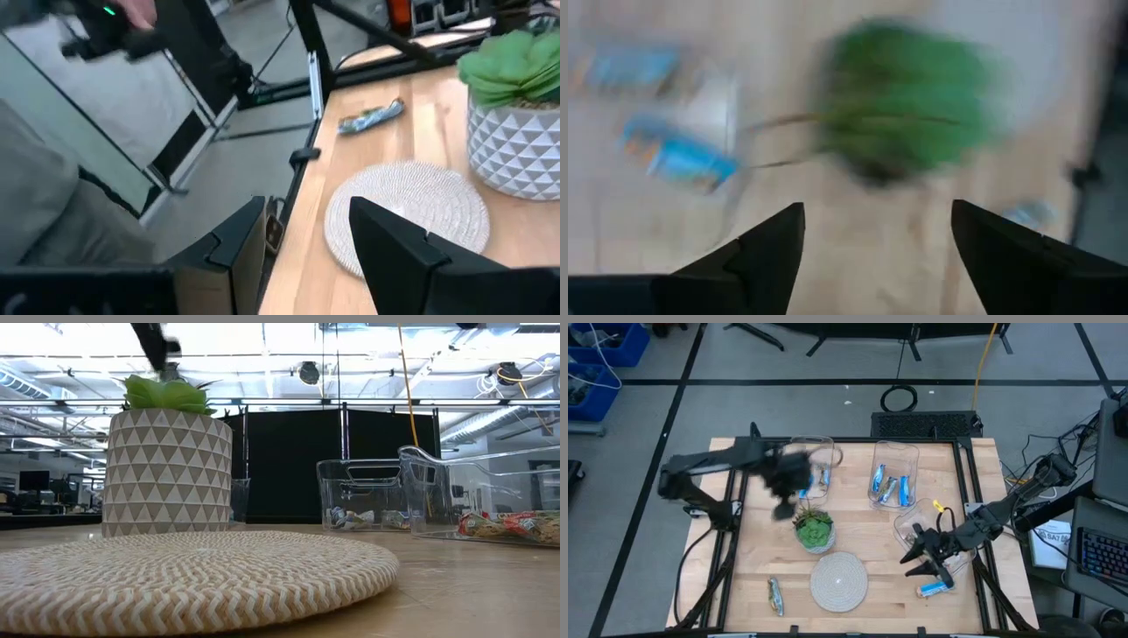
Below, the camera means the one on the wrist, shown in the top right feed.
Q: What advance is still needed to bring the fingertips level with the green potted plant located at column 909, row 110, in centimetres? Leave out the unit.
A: 24.4
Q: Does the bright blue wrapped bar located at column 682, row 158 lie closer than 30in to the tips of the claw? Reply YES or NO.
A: YES
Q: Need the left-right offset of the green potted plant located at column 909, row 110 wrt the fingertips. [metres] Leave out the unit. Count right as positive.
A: 0.059
